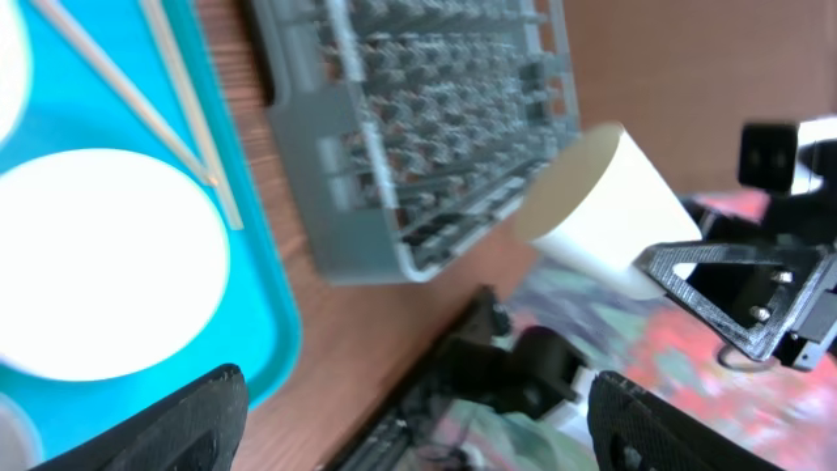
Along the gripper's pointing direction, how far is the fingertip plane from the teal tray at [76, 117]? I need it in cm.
18.4 centimetres.
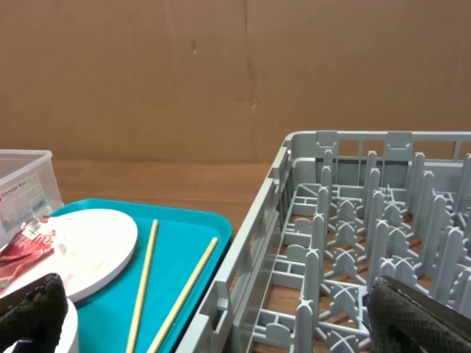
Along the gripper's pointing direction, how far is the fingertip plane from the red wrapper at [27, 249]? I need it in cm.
25.7 centimetres.
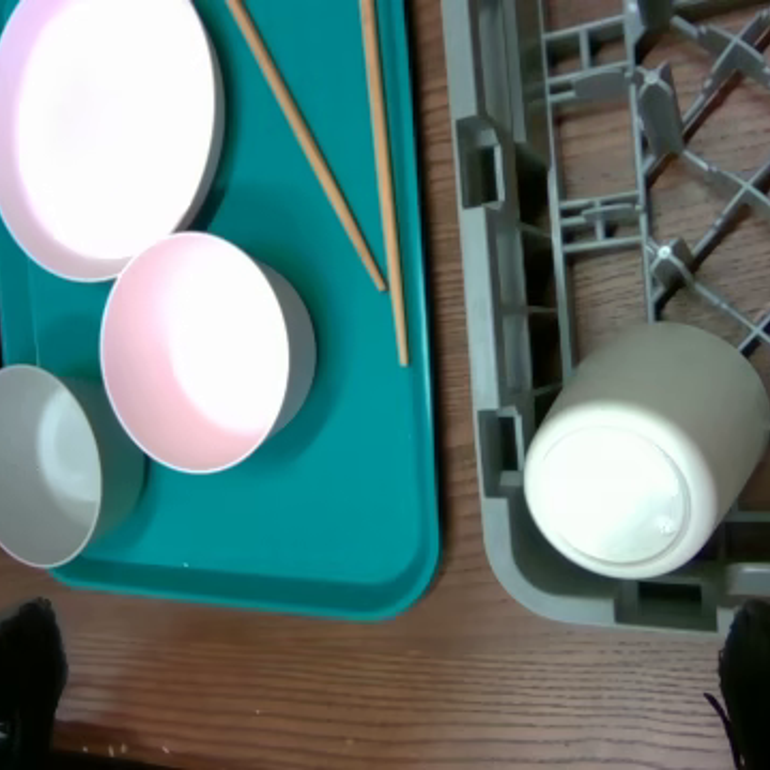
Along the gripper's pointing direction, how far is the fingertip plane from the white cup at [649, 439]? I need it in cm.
9.9 centimetres.
